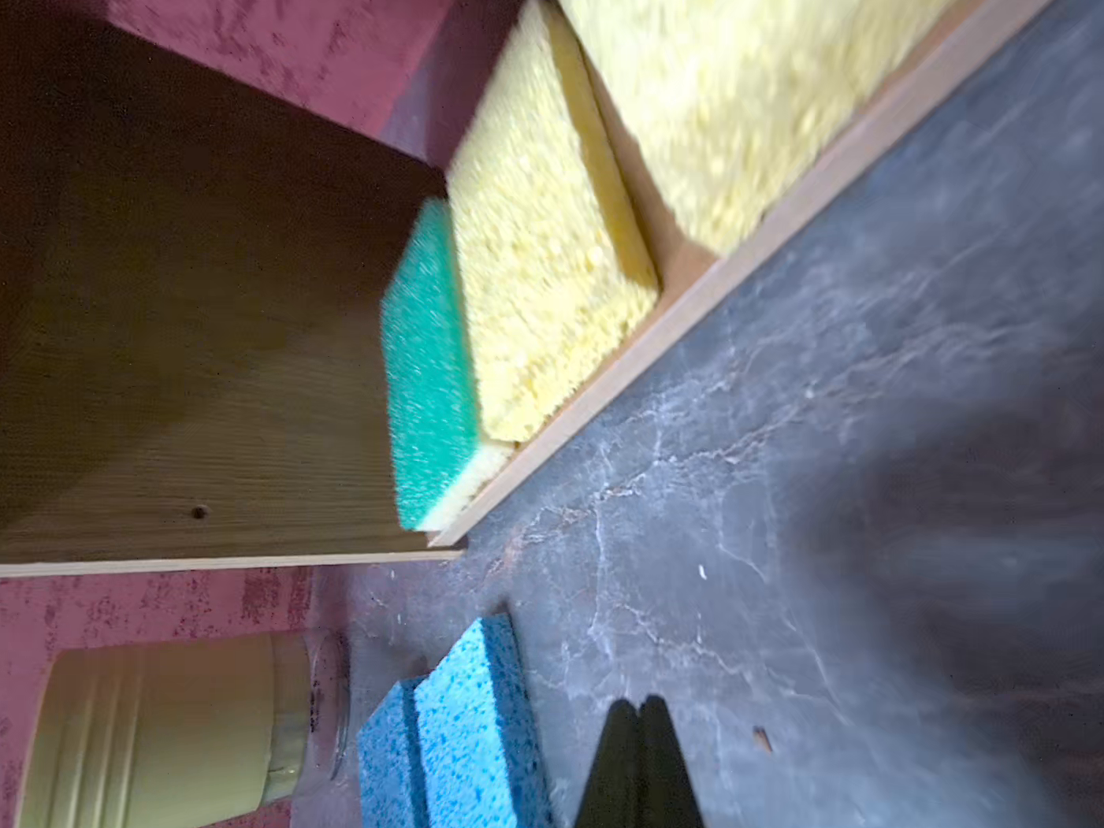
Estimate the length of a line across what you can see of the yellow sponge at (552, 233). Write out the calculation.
Actual size ≈ 12.9 cm
Edges: (520, 15), (575, 389)
Size in the image = √((575 - 520)² + (389 - 15)²) = 378 px
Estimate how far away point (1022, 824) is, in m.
0.090
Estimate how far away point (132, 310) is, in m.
0.210
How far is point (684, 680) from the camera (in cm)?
14.9
